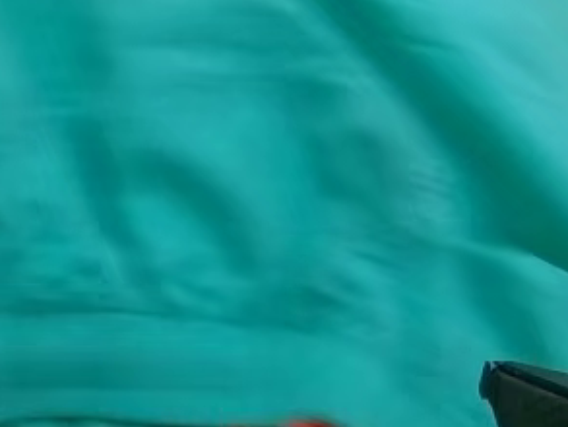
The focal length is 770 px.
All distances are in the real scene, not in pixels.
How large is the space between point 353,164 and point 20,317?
0.098 m

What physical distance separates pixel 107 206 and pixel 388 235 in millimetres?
75

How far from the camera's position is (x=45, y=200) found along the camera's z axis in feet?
0.547

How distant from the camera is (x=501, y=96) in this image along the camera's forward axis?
0.854 feet

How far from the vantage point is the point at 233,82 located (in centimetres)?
20.8

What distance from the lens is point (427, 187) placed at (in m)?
0.230

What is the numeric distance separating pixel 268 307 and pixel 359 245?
0.106 ft

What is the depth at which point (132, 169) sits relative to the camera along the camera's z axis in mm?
181

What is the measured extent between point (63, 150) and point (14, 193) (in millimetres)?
18

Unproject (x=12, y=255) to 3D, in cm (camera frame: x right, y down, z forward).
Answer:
(-5.7, 0.9, 15.8)

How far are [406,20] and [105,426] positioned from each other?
166mm

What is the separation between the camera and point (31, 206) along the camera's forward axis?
0.164 meters

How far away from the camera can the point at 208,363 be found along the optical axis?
0.558 ft

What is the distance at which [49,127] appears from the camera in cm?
17.9

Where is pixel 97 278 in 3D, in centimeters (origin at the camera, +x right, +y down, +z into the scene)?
(-4.1, 1.4, 16.5)

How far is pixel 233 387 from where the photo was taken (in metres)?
0.171

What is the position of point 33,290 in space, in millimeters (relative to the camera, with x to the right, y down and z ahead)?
(-53, 16, 158)
